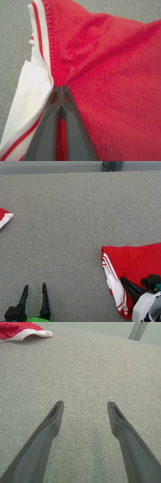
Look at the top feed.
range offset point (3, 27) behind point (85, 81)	46 mm
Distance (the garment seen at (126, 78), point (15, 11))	215 mm
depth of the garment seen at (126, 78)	108 mm
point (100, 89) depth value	111 mm
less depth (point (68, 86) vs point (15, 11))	point (68, 86)
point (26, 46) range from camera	138 mm
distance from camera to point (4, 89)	115 mm
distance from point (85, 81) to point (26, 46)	92 mm
